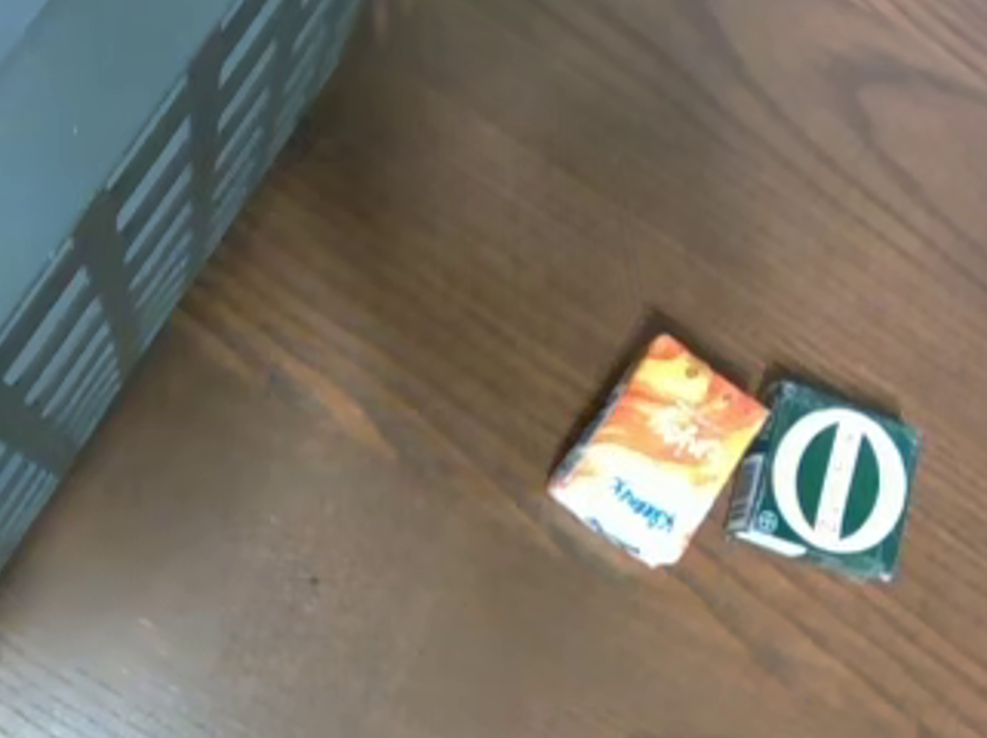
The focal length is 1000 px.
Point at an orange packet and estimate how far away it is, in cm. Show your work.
Pixel: (647, 468)
Edge pixels: (604, 532), (717, 376)
Apparent size = √((717 - 604)² + (532 - 376)²) = 193 px
Physical size ≈ 7.5 cm
Distance = focal length · physical size / apparent size = 1000 · 7.5 / 193 = 38.9 cm
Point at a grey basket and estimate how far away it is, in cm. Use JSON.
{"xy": [121, 59], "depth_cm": 18.1}
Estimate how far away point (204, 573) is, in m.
0.37
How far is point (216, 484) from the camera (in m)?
0.37
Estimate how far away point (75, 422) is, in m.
0.30
